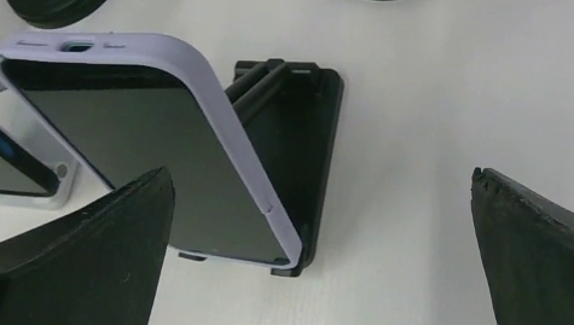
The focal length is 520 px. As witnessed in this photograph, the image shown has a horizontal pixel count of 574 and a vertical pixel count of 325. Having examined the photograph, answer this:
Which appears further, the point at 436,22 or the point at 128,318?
the point at 436,22

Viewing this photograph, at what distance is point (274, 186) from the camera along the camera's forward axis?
29.3cm

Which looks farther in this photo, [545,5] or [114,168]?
[545,5]

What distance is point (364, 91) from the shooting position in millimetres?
298

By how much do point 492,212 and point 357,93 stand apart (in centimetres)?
18.1

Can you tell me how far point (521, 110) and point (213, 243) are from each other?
0.170 metres

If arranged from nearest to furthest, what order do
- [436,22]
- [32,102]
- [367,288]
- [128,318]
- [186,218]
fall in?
[128,318] < [32,102] < [186,218] < [367,288] < [436,22]

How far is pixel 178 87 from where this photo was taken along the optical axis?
15.5cm

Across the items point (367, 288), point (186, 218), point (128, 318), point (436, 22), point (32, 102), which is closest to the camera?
point (128, 318)

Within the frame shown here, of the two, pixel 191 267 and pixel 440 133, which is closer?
pixel 440 133

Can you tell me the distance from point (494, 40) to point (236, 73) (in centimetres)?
15.5

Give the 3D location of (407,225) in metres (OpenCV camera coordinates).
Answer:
(0.062, 0.032, 0.268)

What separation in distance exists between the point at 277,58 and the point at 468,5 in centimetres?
12.0

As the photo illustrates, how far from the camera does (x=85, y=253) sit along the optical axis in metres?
0.100

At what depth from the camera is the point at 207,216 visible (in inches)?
9.11

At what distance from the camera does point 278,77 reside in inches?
11.58

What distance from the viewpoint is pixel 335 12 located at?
321mm

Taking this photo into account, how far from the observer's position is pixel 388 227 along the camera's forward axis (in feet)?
0.889

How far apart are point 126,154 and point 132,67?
0.187ft

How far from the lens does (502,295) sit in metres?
0.122

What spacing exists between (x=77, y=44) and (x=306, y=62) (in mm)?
178

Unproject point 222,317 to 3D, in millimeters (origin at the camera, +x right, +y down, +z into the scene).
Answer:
(-33, 82, 290)

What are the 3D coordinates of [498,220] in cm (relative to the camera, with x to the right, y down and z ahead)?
(5.1, 1.4, 12.3)
